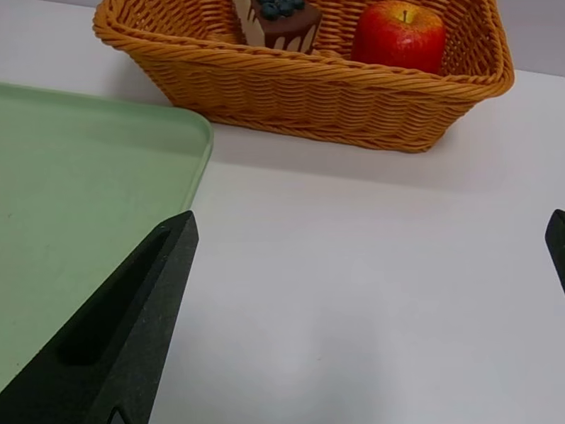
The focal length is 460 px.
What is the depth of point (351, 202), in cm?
35.0
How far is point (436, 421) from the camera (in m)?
0.249
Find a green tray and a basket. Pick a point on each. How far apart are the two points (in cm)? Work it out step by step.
Green tray: pixel (63, 170), depth ≈ 33.2 cm
Basket: pixel (315, 96), depth ≈ 33.5 cm
Offset across the image ≈ 19.1 cm
Depth offset = 33.5 − 33.2 = 0.3 cm
Distance = √(offset across the image² + depth offset²) = √(19.1² + 0.3²) = 19.1 cm
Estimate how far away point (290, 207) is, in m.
0.340
